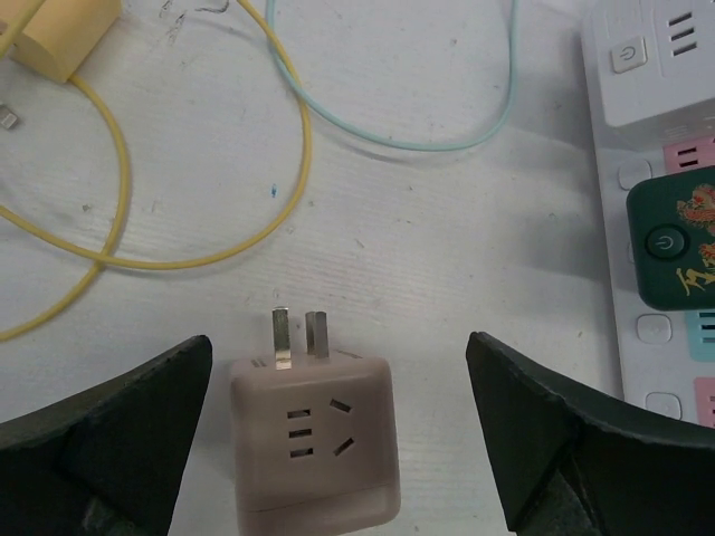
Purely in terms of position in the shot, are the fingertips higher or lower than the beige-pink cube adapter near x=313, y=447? higher
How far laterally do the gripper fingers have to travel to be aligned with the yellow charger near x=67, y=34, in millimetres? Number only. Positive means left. +104
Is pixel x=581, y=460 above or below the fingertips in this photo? below
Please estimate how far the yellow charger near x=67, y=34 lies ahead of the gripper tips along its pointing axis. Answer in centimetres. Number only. 9.6
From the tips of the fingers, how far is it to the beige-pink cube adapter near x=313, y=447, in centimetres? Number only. 3.4
